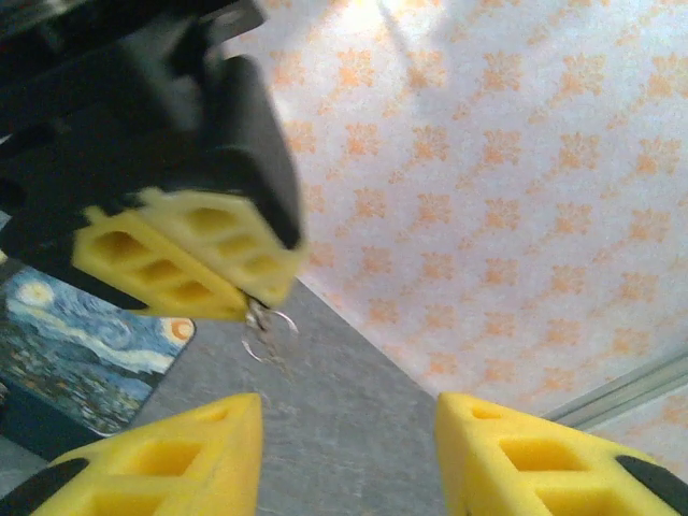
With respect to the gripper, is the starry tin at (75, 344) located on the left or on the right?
Left
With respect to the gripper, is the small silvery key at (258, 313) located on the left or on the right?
Left
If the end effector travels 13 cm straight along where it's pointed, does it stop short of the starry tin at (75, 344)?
Yes
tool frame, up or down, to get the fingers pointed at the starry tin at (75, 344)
Down
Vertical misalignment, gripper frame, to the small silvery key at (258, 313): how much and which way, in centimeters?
Up by 0.2 cm
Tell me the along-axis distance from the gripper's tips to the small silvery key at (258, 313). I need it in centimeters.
3.6 cm
